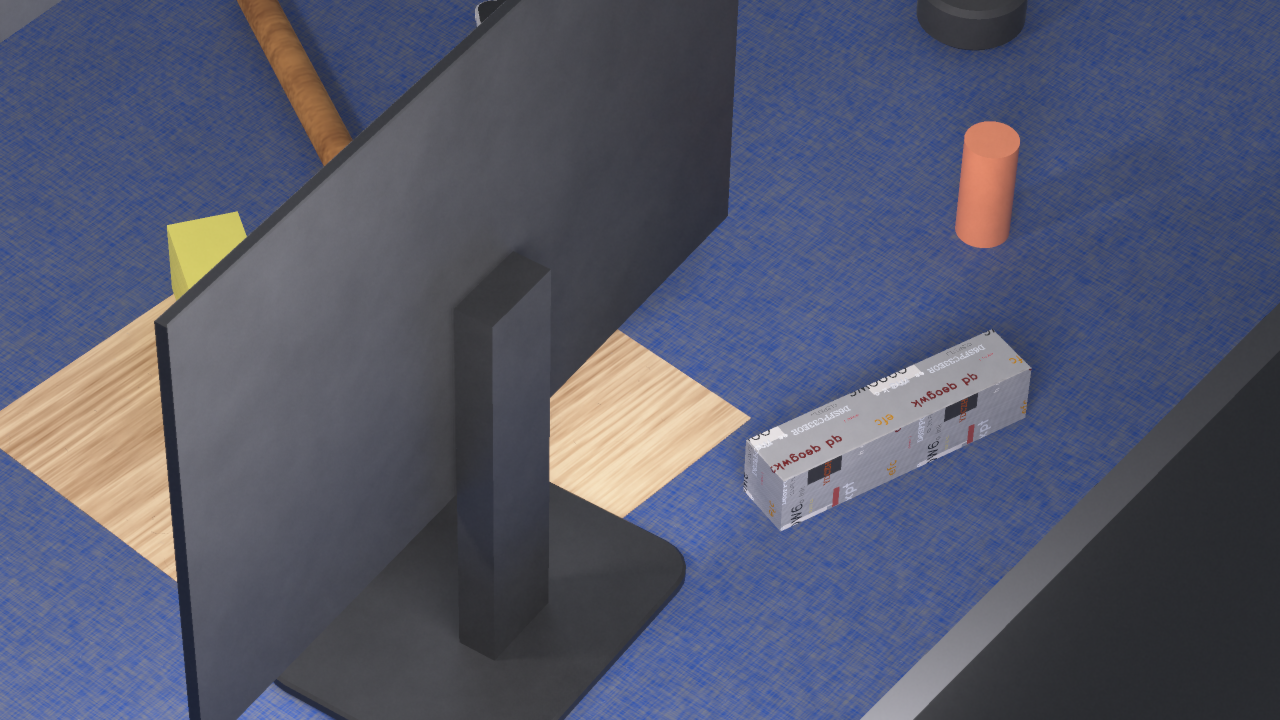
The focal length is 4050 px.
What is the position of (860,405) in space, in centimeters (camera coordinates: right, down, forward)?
(13.3, 2.8, 245.1)

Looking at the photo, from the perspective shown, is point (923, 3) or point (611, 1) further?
point (923, 3)

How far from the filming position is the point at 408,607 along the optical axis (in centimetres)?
237.3

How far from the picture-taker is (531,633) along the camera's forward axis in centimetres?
236.1

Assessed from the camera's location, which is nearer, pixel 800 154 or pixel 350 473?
pixel 350 473

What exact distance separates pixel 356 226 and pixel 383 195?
23 mm

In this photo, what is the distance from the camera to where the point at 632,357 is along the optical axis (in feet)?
8.330

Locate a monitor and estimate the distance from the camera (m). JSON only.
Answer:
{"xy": [441, 377], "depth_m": 2.190}

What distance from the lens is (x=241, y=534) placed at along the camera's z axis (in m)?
2.066

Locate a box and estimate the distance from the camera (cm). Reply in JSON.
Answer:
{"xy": [885, 429], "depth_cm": 243.7}

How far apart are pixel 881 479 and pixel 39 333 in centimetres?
53.8

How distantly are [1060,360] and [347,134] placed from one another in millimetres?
490

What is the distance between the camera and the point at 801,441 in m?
2.428

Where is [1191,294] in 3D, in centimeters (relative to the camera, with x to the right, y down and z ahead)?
(35.3, -4.2, 259.1)

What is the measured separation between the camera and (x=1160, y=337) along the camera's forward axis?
8.408ft

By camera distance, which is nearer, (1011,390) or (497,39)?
(497,39)

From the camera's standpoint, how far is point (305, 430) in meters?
2.079

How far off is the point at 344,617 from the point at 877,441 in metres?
0.338

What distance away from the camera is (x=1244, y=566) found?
2299mm
